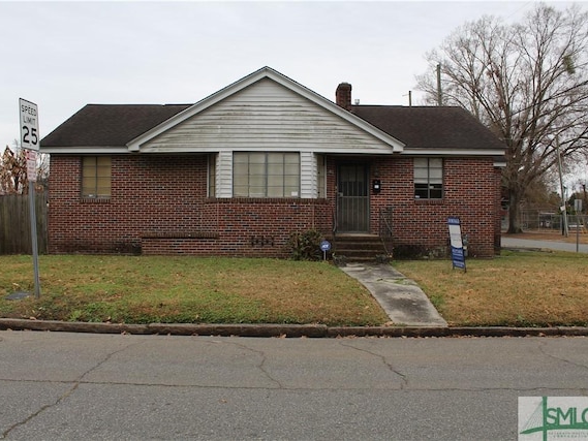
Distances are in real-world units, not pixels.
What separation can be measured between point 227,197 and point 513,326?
29.2 feet

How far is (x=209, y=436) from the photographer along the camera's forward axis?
12.6 feet

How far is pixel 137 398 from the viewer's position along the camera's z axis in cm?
464

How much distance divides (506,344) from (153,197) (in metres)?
11.3

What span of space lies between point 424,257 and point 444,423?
1156cm

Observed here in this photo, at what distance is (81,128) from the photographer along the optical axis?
16.1 meters

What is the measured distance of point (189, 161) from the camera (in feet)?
50.1

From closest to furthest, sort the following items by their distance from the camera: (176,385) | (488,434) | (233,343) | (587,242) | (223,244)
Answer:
(488,434) → (176,385) → (233,343) → (223,244) → (587,242)

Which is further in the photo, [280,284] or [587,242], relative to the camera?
[587,242]

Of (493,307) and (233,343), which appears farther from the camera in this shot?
(493,307)

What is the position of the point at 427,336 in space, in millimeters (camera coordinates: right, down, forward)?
(1993, 1730, 7467)

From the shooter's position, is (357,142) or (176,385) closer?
(176,385)

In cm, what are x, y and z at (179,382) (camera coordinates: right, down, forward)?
(-117, 166, 511)

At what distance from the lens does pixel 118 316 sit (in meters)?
7.64

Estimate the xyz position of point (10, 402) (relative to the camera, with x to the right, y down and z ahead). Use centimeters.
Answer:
(-255, 164, 450)

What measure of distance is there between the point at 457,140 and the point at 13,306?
12938 mm

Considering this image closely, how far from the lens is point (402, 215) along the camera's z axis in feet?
50.8

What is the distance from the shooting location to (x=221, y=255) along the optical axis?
1440cm

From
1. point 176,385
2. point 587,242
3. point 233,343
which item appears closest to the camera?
point 176,385

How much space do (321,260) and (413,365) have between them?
25.9ft

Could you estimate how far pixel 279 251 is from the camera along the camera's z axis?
1447 cm

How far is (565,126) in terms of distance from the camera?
1496 inches

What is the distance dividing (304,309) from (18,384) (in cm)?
415
